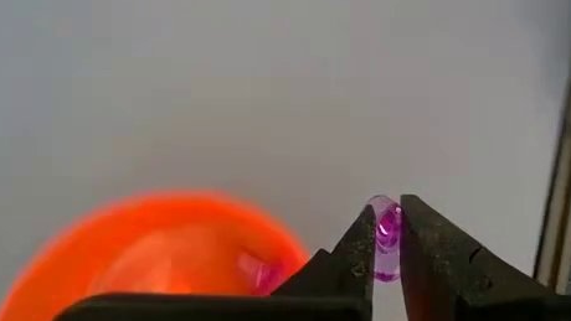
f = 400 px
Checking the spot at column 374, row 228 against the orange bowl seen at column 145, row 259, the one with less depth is the spot at column 374, row 228.
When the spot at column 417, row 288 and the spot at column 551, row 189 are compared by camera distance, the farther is the spot at column 551, row 189.
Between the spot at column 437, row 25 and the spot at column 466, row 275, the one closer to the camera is the spot at column 466, row 275.
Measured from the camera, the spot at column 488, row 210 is 8.5 inches away.
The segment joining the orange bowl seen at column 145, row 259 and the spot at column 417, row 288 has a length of 6.0 inches.
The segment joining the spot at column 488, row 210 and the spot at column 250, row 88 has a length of 5.8 inches.
